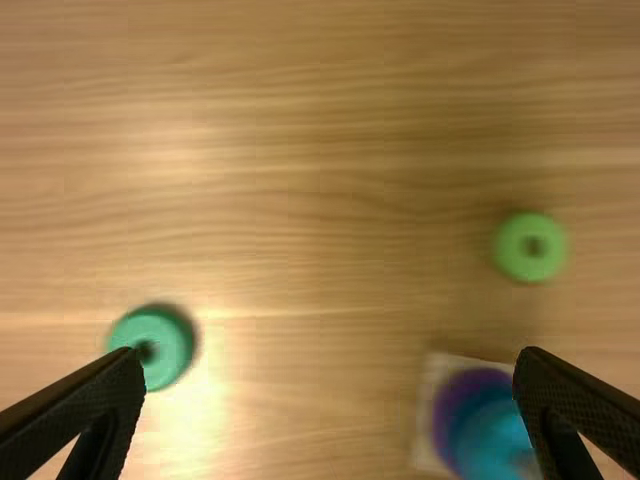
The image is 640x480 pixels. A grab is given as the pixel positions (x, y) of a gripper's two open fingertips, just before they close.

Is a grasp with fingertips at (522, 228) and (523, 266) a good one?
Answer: No

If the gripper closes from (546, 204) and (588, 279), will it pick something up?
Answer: No

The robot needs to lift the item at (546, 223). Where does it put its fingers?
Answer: [[521, 202], [524, 292]]

